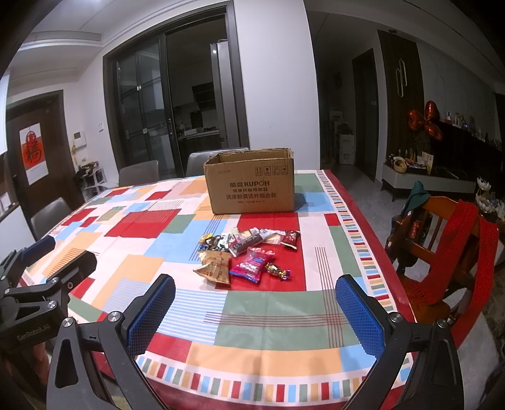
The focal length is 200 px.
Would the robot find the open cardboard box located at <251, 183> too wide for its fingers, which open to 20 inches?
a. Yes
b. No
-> b. No
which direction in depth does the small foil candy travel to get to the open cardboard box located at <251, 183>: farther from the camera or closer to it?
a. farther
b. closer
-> a. farther
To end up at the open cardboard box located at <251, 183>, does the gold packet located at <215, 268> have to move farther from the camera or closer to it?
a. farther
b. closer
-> a. farther
